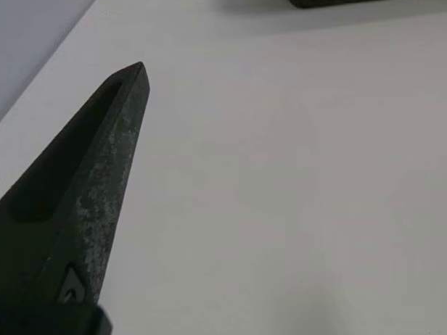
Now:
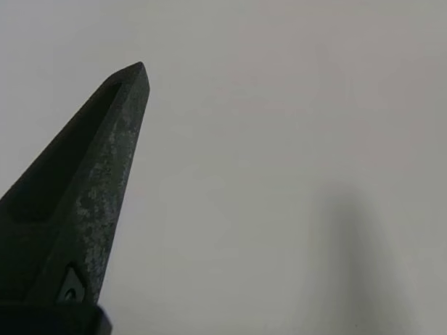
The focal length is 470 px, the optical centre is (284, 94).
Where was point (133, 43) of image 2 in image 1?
[163, 160]
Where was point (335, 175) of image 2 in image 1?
[346, 285]
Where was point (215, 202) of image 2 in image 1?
[238, 312]
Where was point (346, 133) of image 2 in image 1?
[355, 244]
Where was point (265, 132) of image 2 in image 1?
[282, 244]
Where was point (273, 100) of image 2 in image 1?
[288, 213]
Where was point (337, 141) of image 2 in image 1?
[347, 252]
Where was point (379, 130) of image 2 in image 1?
[385, 241]
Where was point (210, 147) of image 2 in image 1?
[232, 259]
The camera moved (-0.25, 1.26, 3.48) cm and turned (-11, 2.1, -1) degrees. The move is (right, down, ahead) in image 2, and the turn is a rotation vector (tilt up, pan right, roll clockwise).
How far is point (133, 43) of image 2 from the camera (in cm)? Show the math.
In image 1: (163, 160)
Lens distortion: small
With the camera's turn undone = (163, 160) rotated by (11, -2.1, 1) degrees = (145, 67)
Shift in y = 67 - 43 = 24 px
Pixels from centre = 67 - 94 = -27 px
Depth = (focal length * move down - pixels from centre * move ahead) / shift = (470 * 1.26 - (-27) * 3.48) / 24 = (592.2 - (-93.96)) / 24 = 686.16 / 24 = 28.6 cm
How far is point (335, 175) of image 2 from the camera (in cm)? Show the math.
In image 1: (346, 285)
Lens distortion: small
With the camera's turn undone = (346, 285) rotated by (11, -2.1, 1) degrees = (323, 187)
Shift in x = 323 - 335 = -12 px
Pixels from centre = 323 - 284 = 39 px
Depth = (focal length * move right - pixels from centre * move ahead) / shift = (470 * (-0.25) - 39 * 3.48) / (-12) = (-117.5 - 135.72) / (-12) = -253.22 / (-12) = 21.1 cm
